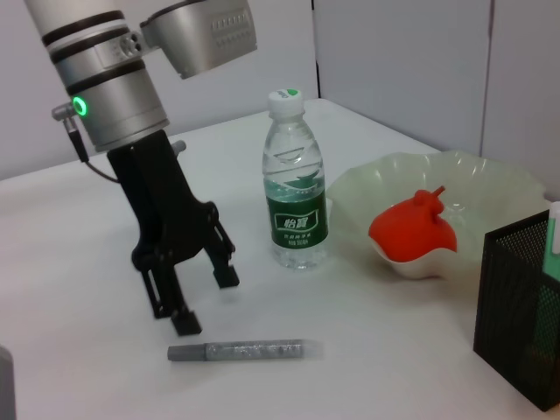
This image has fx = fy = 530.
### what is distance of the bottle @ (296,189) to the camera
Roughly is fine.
49 centimeters

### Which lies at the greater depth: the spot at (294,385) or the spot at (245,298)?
the spot at (245,298)

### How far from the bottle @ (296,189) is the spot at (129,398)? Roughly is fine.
23 centimeters

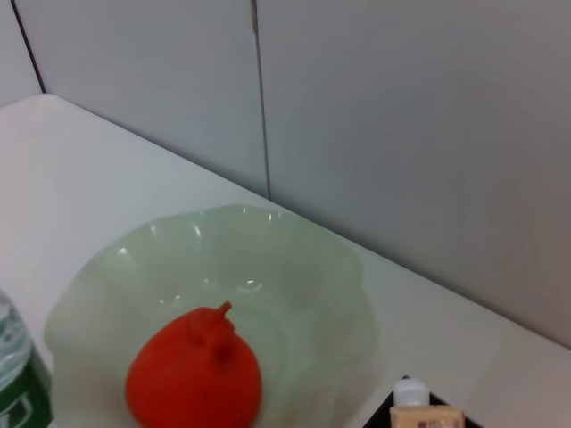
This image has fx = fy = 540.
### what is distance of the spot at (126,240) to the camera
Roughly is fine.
41 centimeters

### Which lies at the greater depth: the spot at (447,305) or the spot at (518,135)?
the spot at (447,305)

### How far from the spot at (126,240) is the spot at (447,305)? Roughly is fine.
25 centimeters

